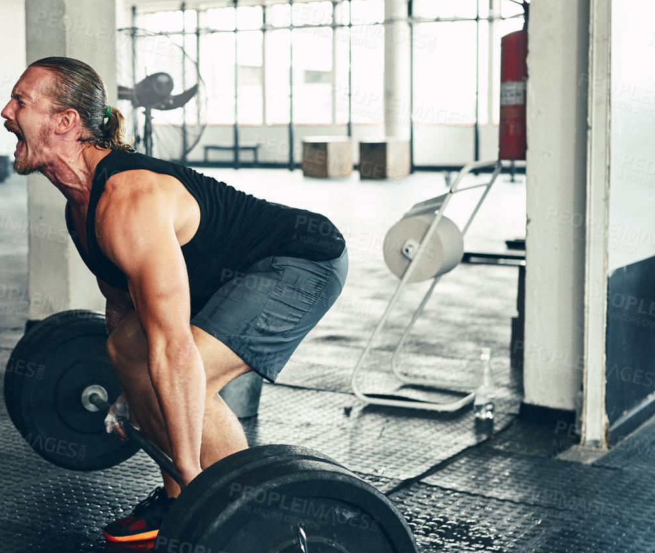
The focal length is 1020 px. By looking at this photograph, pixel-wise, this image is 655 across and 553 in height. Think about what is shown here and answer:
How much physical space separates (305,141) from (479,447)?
12403 mm

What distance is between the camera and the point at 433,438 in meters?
3.18

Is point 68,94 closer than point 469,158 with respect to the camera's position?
Yes

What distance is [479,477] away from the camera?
111 inches

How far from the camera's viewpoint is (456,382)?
386 centimetres

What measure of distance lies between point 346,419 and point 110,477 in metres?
0.89

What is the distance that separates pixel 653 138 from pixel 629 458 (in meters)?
0.97

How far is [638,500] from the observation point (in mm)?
2678

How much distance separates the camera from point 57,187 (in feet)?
6.58

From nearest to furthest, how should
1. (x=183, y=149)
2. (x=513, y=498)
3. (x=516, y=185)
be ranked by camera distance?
1. (x=513, y=498)
2. (x=183, y=149)
3. (x=516, y=185)

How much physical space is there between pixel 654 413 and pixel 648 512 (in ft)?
2.90

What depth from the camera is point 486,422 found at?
3314mm

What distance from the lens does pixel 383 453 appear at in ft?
9.88

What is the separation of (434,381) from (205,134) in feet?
49.1

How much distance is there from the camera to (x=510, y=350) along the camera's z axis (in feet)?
14.2

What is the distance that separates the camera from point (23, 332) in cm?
462

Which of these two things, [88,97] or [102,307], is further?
[102,307]

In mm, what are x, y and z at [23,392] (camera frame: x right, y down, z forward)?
(-752, 289, 2515)

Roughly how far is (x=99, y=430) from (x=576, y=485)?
125cm

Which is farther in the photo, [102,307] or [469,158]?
[469,158]

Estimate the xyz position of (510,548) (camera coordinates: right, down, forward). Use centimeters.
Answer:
(41, 61, 236)

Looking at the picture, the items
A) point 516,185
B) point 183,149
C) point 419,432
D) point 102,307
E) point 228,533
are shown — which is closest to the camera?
point 228,533

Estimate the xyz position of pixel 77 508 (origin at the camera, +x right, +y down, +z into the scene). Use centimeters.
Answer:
(-62, 58, 255)
